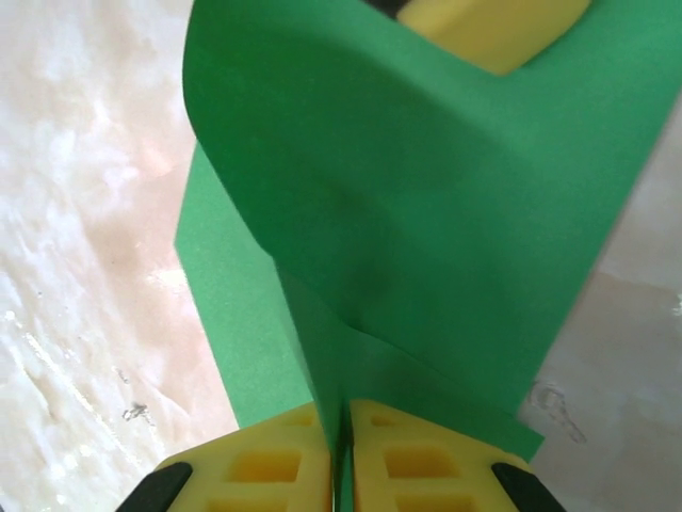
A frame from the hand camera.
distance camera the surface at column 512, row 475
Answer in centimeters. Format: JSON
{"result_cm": 6.0}
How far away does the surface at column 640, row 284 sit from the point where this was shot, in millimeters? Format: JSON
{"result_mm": 76}
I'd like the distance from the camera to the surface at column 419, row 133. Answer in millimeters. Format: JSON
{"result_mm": 88}
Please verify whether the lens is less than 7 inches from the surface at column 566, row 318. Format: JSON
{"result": true}
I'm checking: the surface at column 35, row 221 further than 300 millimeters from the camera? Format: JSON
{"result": false}
